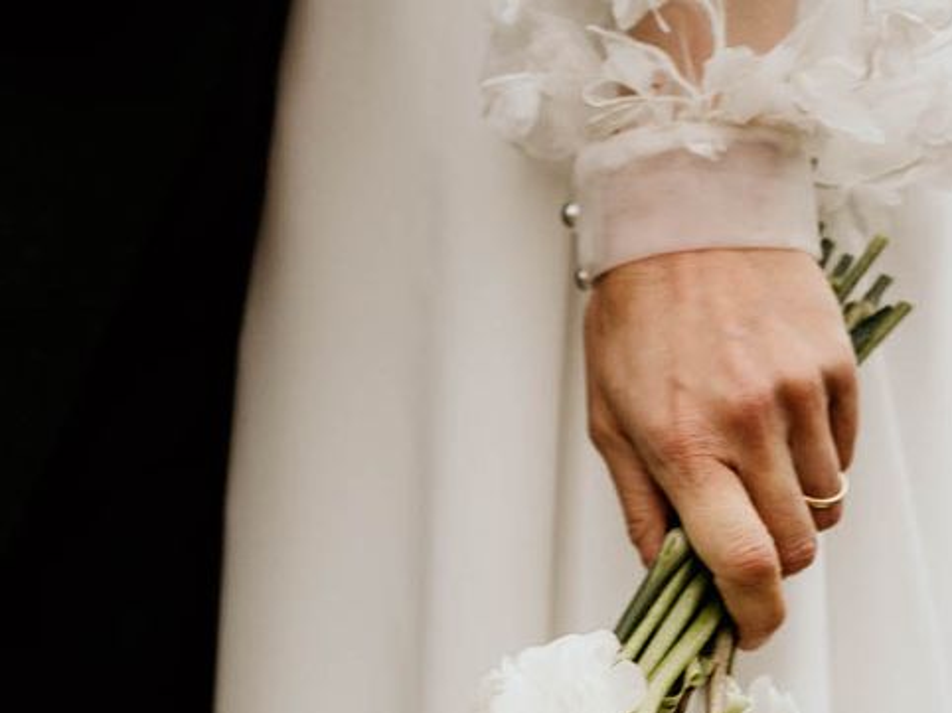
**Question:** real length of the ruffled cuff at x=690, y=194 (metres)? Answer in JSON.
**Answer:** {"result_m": 0.088}

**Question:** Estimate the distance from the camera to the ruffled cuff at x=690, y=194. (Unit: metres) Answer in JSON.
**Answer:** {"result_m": 0.994}

